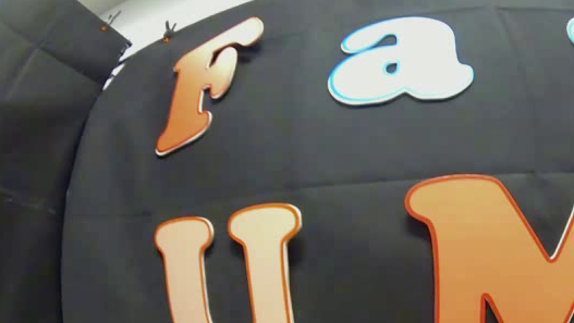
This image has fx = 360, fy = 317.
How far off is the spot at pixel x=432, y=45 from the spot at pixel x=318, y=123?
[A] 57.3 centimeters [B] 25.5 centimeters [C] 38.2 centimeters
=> B
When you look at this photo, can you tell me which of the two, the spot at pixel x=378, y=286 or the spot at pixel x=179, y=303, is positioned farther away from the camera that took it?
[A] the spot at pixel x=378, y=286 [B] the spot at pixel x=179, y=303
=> B
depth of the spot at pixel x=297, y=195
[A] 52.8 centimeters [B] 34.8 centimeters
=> A
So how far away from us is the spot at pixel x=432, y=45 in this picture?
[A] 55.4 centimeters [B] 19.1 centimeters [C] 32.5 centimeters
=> A
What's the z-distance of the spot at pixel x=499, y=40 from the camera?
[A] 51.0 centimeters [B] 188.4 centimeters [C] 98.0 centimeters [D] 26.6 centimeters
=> A
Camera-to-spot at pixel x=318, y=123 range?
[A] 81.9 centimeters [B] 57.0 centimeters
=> B
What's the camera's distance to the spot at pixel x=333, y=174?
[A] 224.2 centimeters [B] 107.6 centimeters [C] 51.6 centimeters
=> C
